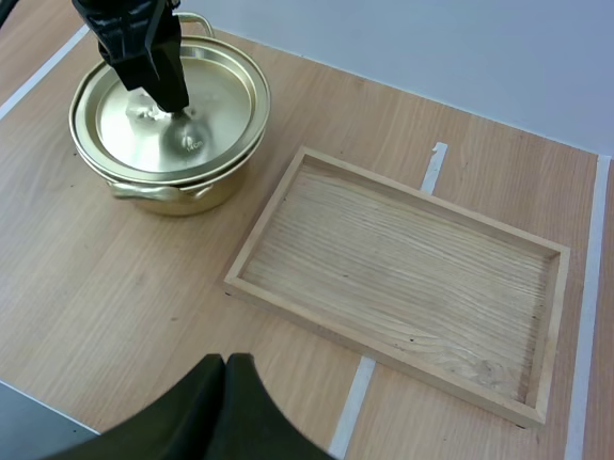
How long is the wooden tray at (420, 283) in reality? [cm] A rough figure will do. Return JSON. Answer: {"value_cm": 26}
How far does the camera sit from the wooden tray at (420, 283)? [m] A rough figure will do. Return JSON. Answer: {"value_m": 0.36}
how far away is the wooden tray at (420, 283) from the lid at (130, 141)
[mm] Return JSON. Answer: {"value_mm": 271}
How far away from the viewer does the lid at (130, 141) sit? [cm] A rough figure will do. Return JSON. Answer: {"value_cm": 34}
